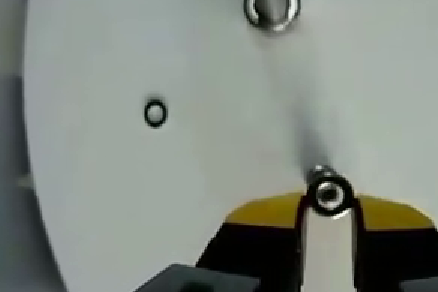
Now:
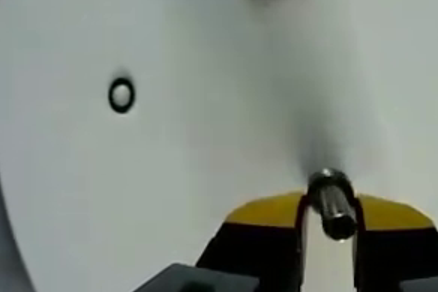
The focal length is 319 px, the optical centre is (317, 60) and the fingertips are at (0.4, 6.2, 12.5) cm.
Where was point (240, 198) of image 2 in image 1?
[243, 198]
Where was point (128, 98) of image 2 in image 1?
[162, 116]
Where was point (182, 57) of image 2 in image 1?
[203, 84]
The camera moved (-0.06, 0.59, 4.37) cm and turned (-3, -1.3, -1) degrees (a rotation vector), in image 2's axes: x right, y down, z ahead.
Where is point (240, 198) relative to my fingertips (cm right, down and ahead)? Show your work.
Same point in image 1: (243, 198)
Lens distortion: too large to triangulate
Estimated depth ≈ 13.3 cm
Right of the camera ≈ -3.5 cm
Down from the camera ≈ 6.3 cm
From the fingertips = (right, down, depth) - fingertips = (-3.5, 6.3, 13.3) - (0.4, 6.2, 12.5) = (-3.9, 0.1, 0.8) cm
Between the fingers? maybe
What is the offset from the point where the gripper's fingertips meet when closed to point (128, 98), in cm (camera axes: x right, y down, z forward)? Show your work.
Same point in image 1: (162, 116)
Lens distortion: too large to triangulate
Estimated depth ≈ 14.2 cm
Right of the camera ≈ -9.6 cm
Down from the camera ≈ 1.9 cm
From the fingertips = (right, down, depth) - fingertips = (-9.6, 1.9, 14.2) - (0.4, 6.2, 12.5) = (-10.0, -4.3, 1.7) cm
Between the fingers? no
